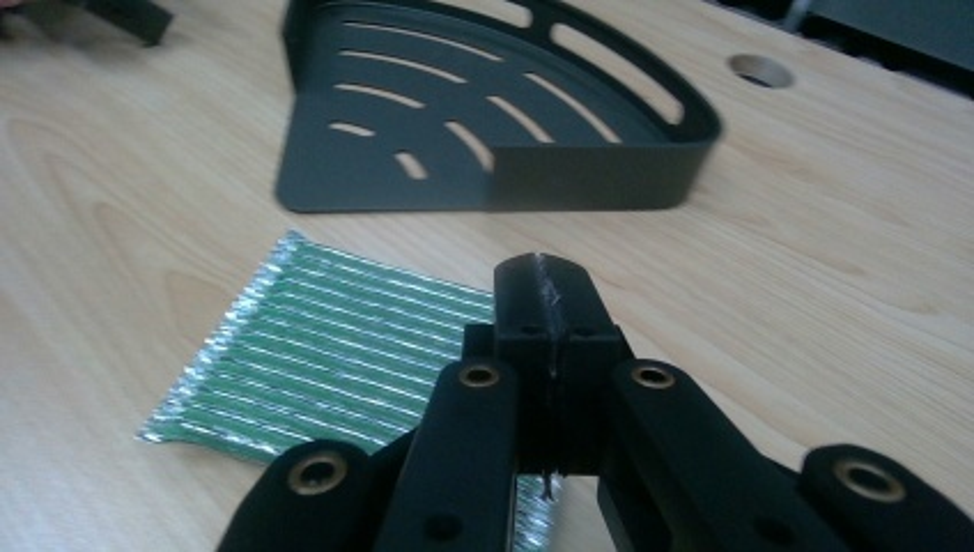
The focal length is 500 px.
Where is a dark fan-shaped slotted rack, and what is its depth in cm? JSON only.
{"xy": [458, 116], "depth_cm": 29.6}
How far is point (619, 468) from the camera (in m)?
0.074
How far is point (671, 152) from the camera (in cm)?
23.2
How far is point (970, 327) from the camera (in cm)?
23.1
